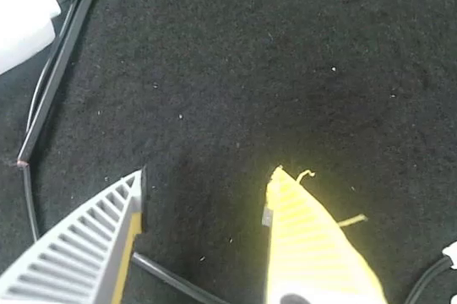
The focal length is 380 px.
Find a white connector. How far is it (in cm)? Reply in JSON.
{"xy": [454, 251], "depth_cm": 16.9}
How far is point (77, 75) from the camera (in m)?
0.17
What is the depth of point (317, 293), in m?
0.08
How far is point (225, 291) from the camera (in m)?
0.15
